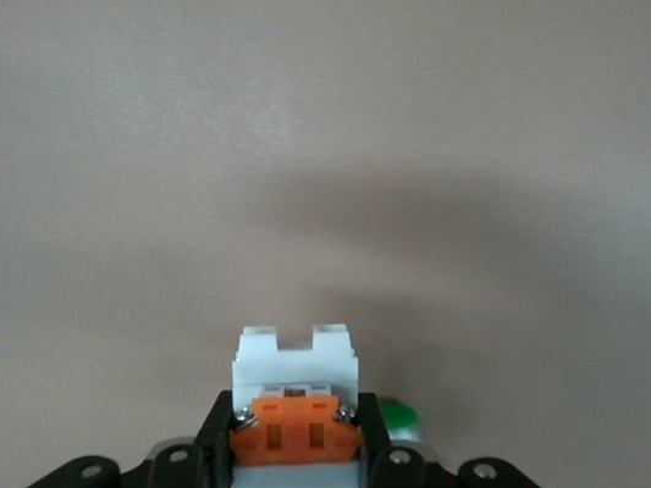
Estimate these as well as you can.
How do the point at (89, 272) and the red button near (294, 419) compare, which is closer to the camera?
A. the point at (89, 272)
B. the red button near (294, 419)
B
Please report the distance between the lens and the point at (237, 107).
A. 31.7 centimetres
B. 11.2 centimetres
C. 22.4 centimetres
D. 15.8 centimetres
C
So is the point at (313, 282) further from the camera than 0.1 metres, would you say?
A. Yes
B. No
A
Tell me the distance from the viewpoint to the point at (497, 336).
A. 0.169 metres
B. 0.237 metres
B
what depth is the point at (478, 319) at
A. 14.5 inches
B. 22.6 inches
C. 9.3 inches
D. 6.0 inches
C
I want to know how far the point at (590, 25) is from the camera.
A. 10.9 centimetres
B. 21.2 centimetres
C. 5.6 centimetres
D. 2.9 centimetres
B
